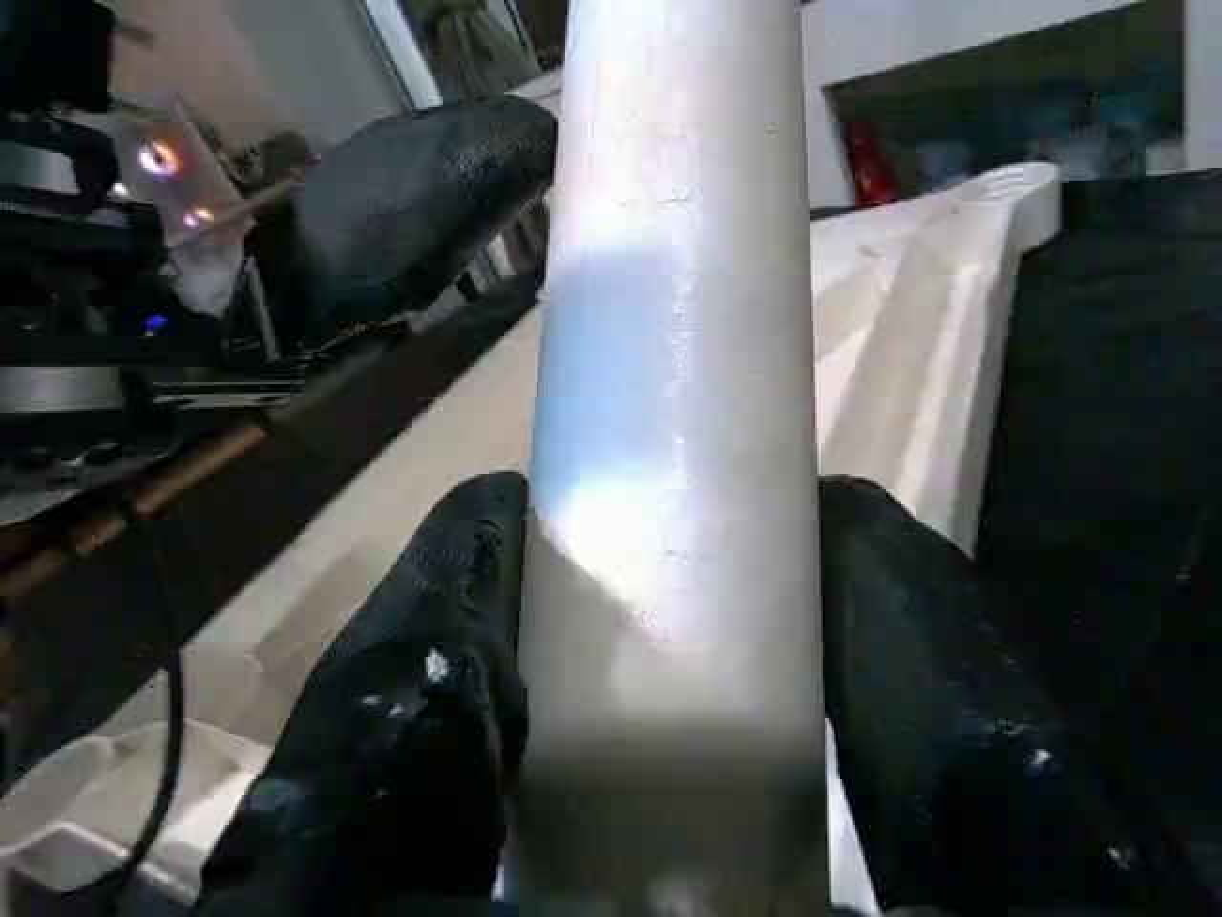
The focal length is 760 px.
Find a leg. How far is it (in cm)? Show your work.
Pixel: (669, 285)
Endpoints: (530, 461), (814, 456)
Apparent size = sqrt((814 - 530)^2 + (461 - 456)^2) = 284 px
Physical size ≈ 3.6 cm
Distance = focal length * physical size / apparent size = 760 * 3.6 / 284 = 9.6 cm
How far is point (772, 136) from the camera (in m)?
0.102
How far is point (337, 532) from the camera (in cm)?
46.8
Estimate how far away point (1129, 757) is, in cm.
22.5
